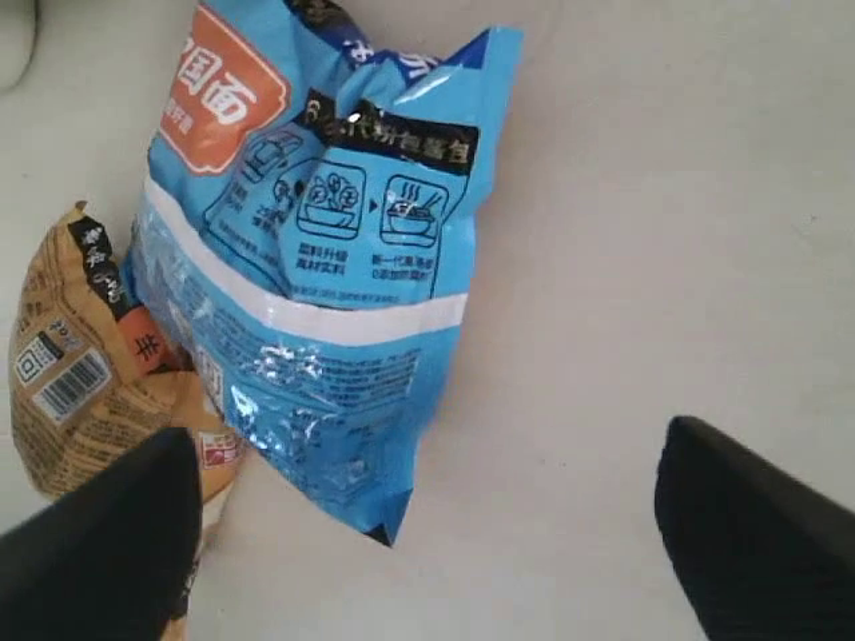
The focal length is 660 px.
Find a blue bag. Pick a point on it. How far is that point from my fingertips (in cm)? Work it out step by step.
Where the fingertips would meet: at (422, 467), depth ≈ 12.0 cm
Blue bag: at (318, 180), depth ≈ 14.7 cm
Forward = object depth - fingertip depth = 14.7 - 12.0 = 2.7 cm
Right of the fingertips ≈ -2.3 cm
Down from the fingertips ≈ -5.7 cm
Total distance = √(forward² + right² + down²) = √(2.7² + (-2.3)² + (-5.7)²) = 6.7 cm
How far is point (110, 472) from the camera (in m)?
0.097
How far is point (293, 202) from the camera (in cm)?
15.5
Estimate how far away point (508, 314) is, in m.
0.189
